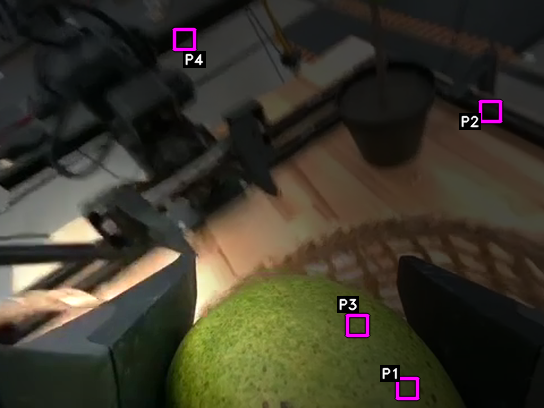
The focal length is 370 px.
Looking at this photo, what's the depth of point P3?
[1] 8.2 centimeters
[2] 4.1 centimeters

1

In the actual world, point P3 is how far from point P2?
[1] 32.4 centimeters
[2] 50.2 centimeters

2

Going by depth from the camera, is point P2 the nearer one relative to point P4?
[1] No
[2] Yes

2

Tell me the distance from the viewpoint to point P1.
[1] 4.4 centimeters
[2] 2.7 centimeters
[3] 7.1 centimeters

3

